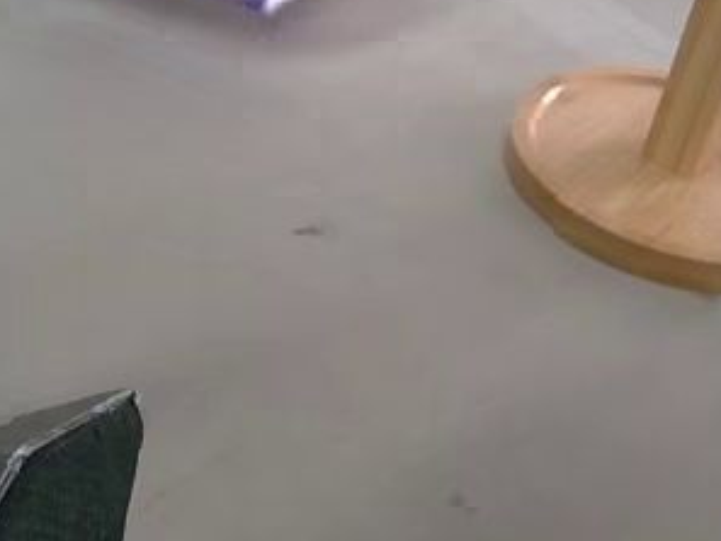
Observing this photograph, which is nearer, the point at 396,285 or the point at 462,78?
the point at 396,285

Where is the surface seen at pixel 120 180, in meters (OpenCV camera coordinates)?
(-0.076, -0.028, 0.307)

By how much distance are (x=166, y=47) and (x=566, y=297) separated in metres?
0.19

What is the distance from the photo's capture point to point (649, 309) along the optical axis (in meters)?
0.28

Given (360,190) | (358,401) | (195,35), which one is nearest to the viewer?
(358,401)

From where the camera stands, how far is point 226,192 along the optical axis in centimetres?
30.7

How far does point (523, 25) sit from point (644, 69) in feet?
0.21

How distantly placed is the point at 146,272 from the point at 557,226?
129 millimetres

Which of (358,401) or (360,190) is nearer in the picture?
(358,401)

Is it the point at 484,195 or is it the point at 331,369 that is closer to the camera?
the point at 331,369

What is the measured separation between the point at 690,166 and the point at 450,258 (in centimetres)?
9.4

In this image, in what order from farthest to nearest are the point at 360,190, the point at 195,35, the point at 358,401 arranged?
the point at 195,35, the point at 360,190, the point at 358,401

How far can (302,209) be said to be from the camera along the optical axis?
1.000 feet

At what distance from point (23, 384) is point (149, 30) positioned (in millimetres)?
192

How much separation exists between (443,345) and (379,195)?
70 mm

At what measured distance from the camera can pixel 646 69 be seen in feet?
1.24

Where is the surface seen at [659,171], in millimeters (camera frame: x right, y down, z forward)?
(102, -34, 325)

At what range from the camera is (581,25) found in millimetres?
426

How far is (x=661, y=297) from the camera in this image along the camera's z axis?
0.947 ft

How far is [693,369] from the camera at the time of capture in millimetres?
265

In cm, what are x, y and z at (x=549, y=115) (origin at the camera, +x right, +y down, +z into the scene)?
(6.8, -5.6, 34.7)

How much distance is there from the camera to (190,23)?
392mm

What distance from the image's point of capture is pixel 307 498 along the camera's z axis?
0.22 metres
